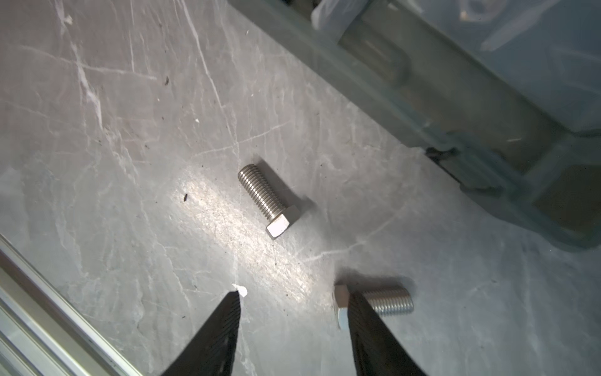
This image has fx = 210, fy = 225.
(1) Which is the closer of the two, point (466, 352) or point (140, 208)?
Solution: point (466, 352)
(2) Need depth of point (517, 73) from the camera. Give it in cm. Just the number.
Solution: 11.7
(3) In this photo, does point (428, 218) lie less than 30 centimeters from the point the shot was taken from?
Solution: yep
